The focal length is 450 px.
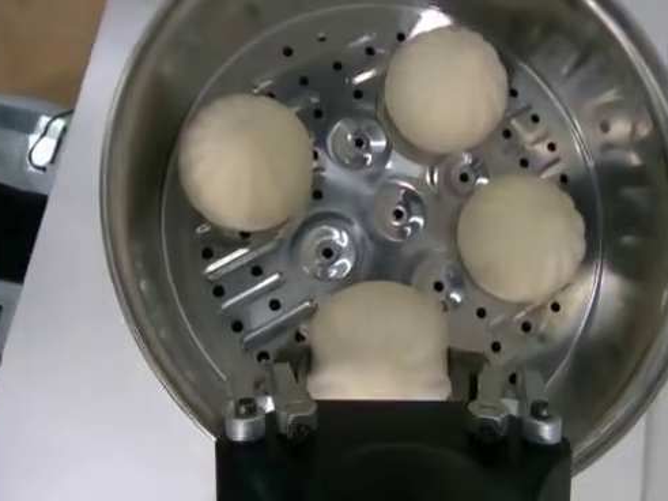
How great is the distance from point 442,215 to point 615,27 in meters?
0.135

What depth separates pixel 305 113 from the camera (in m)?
0.279

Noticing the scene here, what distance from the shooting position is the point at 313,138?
277 mm

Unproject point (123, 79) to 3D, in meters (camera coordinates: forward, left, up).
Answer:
(0.204, 0.094, 0.077)

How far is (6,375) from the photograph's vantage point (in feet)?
1.263

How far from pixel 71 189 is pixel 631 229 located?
1.442 feet

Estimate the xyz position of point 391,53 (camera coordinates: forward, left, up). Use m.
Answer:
(0.292, -0.038, 0.130)

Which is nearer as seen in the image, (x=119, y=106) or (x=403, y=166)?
(x=119, y=106)

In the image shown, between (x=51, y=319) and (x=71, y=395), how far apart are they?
6.7 cm

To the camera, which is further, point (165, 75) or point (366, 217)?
point (366, 217)

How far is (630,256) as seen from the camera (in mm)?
234

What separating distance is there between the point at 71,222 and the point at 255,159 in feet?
0.877

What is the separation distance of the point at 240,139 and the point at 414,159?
0.362ft

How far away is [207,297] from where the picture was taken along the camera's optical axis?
0.257 m

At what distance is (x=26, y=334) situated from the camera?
1.282ft

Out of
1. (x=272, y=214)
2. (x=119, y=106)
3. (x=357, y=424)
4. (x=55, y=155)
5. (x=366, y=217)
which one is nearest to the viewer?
(x=357, y=424)

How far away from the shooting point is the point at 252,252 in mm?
264

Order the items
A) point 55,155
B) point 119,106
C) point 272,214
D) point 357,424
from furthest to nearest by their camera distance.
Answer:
point 55,155
point 272,214
point 119,106
point 357,424

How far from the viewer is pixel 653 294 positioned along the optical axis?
21.4cm

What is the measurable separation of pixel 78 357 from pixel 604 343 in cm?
40.0

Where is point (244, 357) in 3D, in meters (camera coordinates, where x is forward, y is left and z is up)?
(0.254, 0.050, -0.060)

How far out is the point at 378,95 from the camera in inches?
11.23
